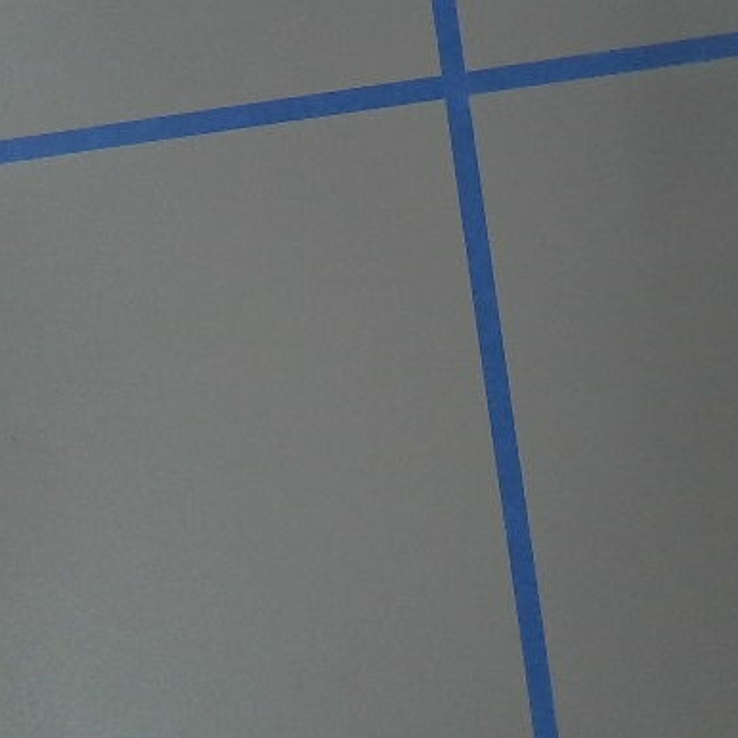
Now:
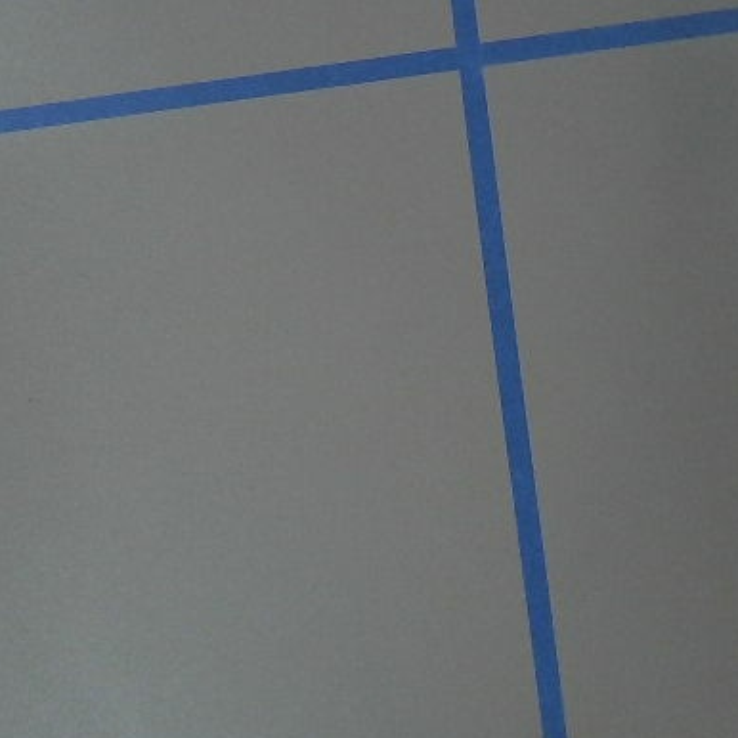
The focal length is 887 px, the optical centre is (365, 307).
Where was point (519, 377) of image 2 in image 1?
[509, 408]
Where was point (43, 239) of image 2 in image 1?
[25, 274]
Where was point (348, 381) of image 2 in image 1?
[338, 414]
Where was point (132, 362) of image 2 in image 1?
[119, 397]
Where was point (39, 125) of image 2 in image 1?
[19, 158]
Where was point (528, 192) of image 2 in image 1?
[516, 221]
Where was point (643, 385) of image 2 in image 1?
[633, 414]
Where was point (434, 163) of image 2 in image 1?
[421, 193]
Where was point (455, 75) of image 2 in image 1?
[441, 104]
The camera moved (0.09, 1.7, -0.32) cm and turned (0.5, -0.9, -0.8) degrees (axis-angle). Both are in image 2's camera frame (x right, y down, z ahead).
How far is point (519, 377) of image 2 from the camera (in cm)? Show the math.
Match in image 1: (509, 408)
Lens distortion: small
Without the rotation = (509, 408) rotated by (-0.5, 0.9, 0.8) degrees = (522, 418)
Parallax in y = 418 - 377 = 41 px
Pixels from centre = 418 - 307 = 111 px
Depth = (focal length · move down - pixels from centre · move ahead) / parallax = (887 · 1.7 - 111 · (-0.32)) / 41 = (1507.9 - (-35.52)) / 41 = 1543.42 / 41 = 37.6 cm
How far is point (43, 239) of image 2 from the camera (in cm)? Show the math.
Match in image 1: (25, 274)
Lens distortion: small
Without the rotation = (25, 274) rotated by (-0.5, 0.9, 0.8) degrees = (41, 277)
Parallax in y = 277 - 239 = 38 px
Pixels from centre = 277 - 307 = -30 px
Depth = (focal length · move down - pixels from centre · move ahead) / parallax = (887 · 1.7 - (-30) · (-0.32)) / 38 = (1507.9 - 9.6) / 38 = 1498.3 / 38 = 39.4 cm
